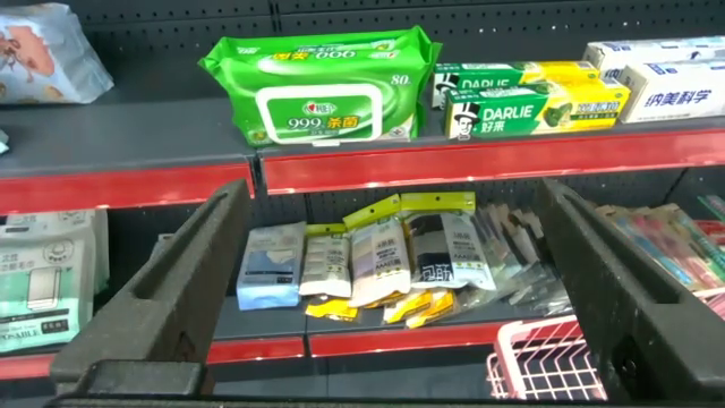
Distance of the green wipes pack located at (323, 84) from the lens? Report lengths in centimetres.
33.2 cm.

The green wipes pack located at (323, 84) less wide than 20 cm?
Yes.

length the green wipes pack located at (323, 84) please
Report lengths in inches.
7.1 in.

